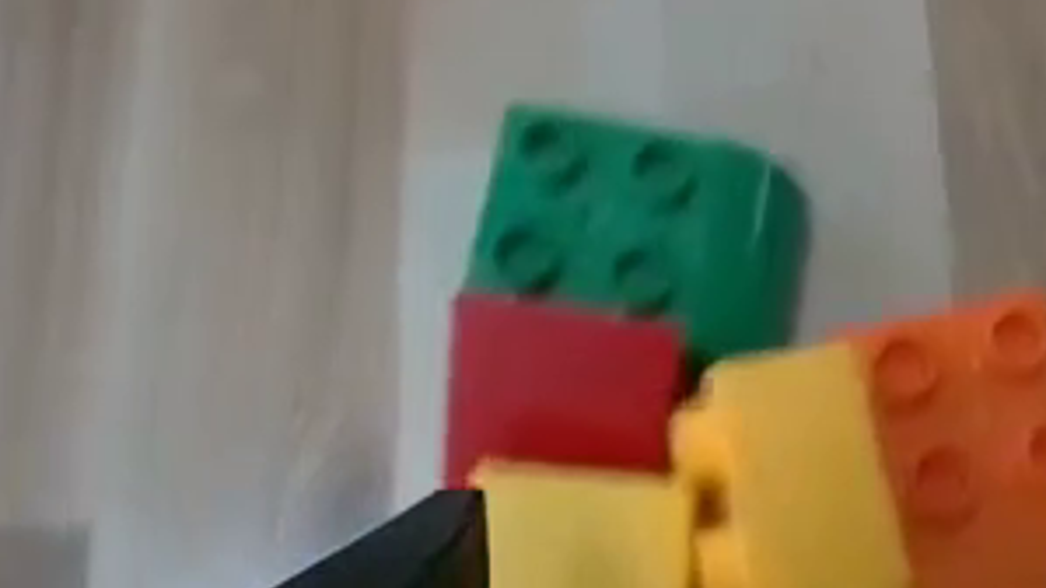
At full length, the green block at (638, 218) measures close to 4.7 cm.
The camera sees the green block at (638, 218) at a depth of 16.0 cm.
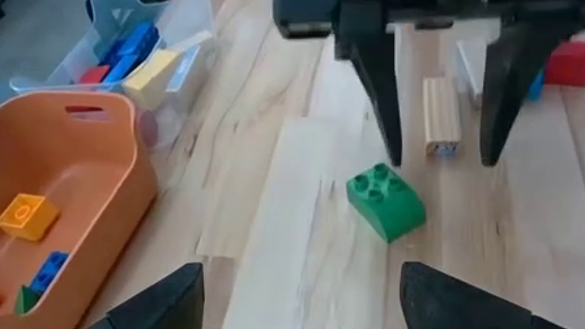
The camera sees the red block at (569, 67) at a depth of 31.9 cm.
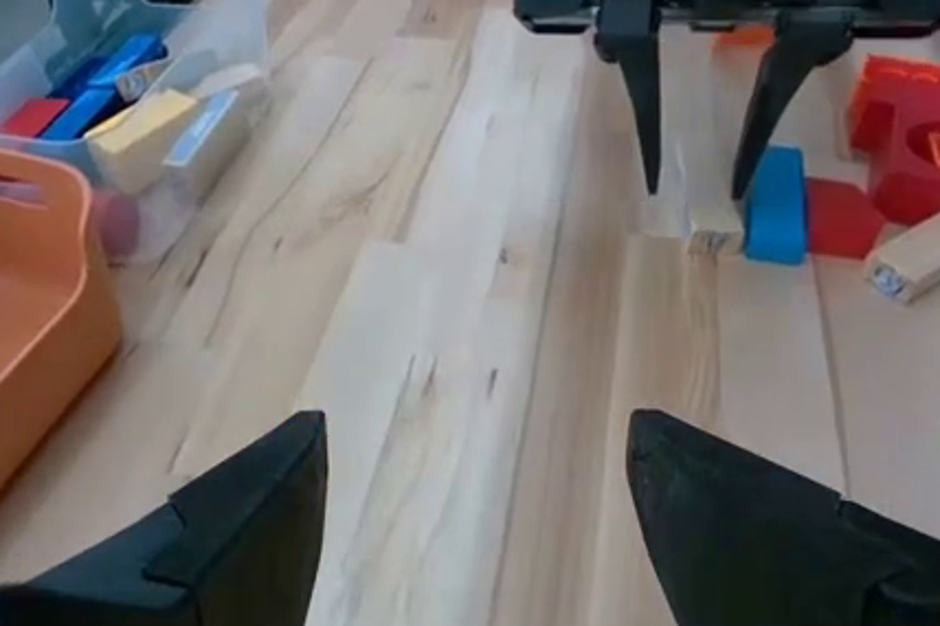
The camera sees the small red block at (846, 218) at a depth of 33.8 cm.
